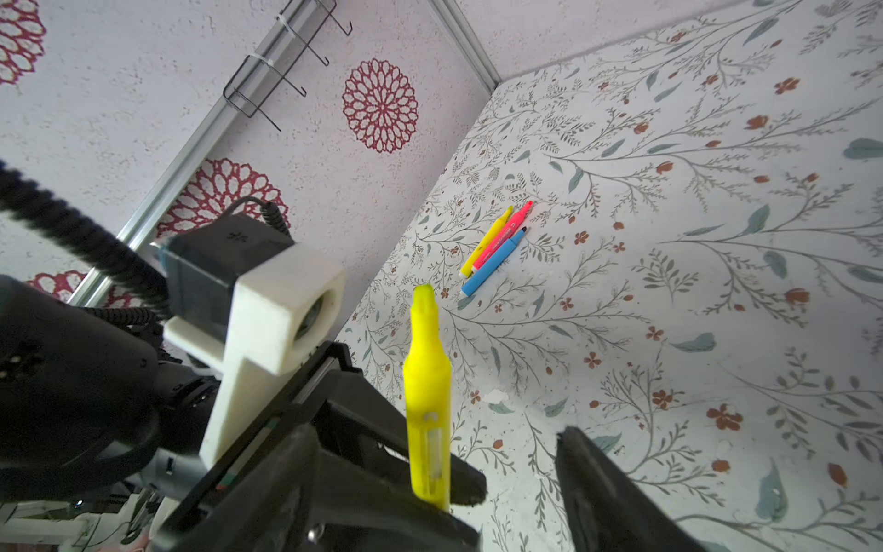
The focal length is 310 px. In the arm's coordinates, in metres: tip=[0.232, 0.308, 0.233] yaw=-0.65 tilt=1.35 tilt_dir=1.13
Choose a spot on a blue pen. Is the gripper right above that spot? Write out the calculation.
Blue pen: pixel (510, 244)
Spot straight below the gripper: (653, 529)
Gap right in the image: about -0.036 m
Gap up in the image: about 0.285 m
Image right, in the arm's axes = (cos(yaw), sin(yaw)) = (cos(-0.65), sin(-0.65)) = (0.796, -0.605)
Image up, in the arm's axes = (-sin(yaw), cos(yaw)) = (0.605, 0.796)
Move = gap right * image right + gap up * image up = -0.036 * (0.796, -0.605) + 0.285 * (0.605, 0.796) = (0.144, 0.249) m
Goal = tip + move = (0.232, 0.308) + (0.144, 0.249) = (0.376, 0.557) m
Length of the move = sqrt(0.144^2 + 0.249^2) = 0.288 m
Lined up (within 0.02 m)? 0.288 >= 0.02, so no
